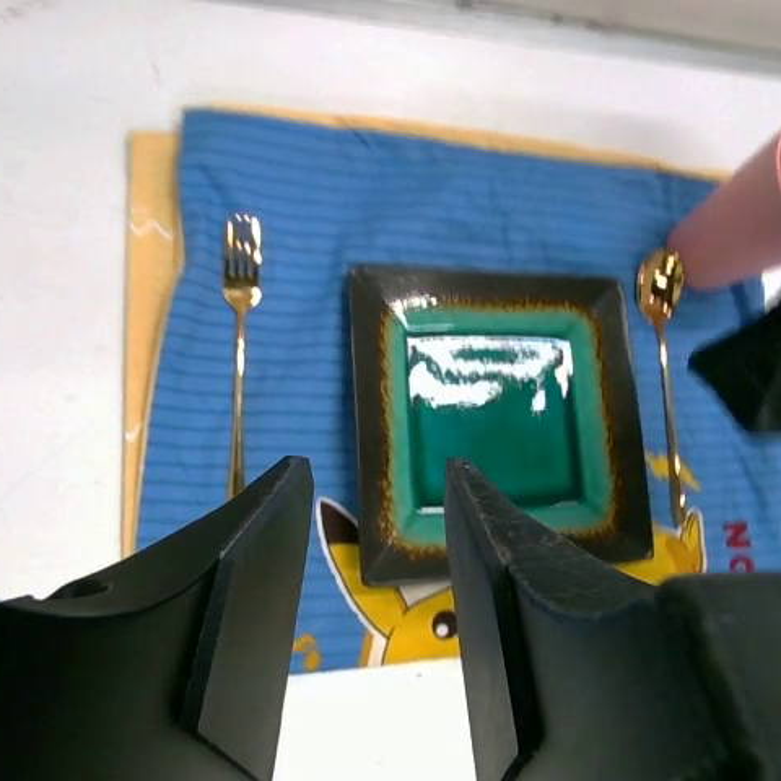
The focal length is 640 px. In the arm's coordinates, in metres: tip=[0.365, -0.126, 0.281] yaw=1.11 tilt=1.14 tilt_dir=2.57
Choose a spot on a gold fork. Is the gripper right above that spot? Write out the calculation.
Gold fork: pixel (243, 259)
Going straight down, the gripper lands at: (291, 522)
Offset right in the picture: about -0.038 m
Offset up in the picture: about 0.170 m
Picture right, in the arm's axes = (cos(yaw), sin(yaw)) = (cos(1.11), sin(1.11)) = (0.445, 0.896)
Picture up, in the arm's axes = (-sin(yaw), cos(yaw)) = (-0.896, 0.445)
Move = offset right * picture right + offset up * picture up = -0.038 * (0.445, 0.896) + 0.170 * (-0.896, 0.445) = (-0.169, 0.042) m
Goal = tip + move = (0.365, -0.126) + (-0.169, 0.042) = (0.196, -0.084) m
Length of the move = sqrt((-0.169)^2 + 0.042^2) = 0.174 m
Lined up (within 0.02 m)? 0.174 >= 0.02, so no
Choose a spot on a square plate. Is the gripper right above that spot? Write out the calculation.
Square plate: pixel (500, 373)
Going straight down, the gripper lands at: (291, 522)
Offset right in the picture: about 0.140 m
Offset up in the picture: about 0.102 m
Picture right, in the arm's axes = (cos(yaw), sin(yaw)) = (cos(1.11), sin(1.11)) = (0.445, 0.896)
Picture up, in the arm's axes = (-sin(yaw), cos(yaw)) = (-0.896, 0.445)
Move = offset right * picture right + offset up * picture up = 0.140 * (0.445, 0.896) + 0.102 * (-0.896, 0.445) = (-0.029, 0.171) m
Goal = tip + move = (0.365, -0.126) + (-0.029, 0.171) = (0.336, 0.045) m
Length of the move = sqrt((-0.029)^2 + 0.171^2) = 0.173 m
Lined up (within 0.02 m)? 0.173 >= 0.02, so no
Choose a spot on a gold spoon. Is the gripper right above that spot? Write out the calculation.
Gold spoon: pixel (659, 277)
Going straight down, the gripper lands at: (291, 522)
Offset right in the picture: about 0.272 m
Offset up in the picture: about 0.184 m
Picture right, in the arm's axes = (cos(yaw), sin(yaw)) = (cos(1.11), sin(1.11)) = (0.445, 0.896)
Picture up, in the arm's axes = (-sin(yaw), cos(yaw)) = (-0.896, 0.445)
Move = offset right * picture right + offset up * picture up = 0.272 * (0.445, 0.896) + 0.184 * (-0.896, 0.445) = (-0.044, 0.326) m
Goal = tip + move = (0.365, -0.126) + (-0.044, 0.326) = (0.321, 0.200) m
Length of the move = sqrt((-0.044)^2 + 0.326^2) = 0.329 m
Lined up (within 0.02 m)? 0.329 >= 0.02, so no
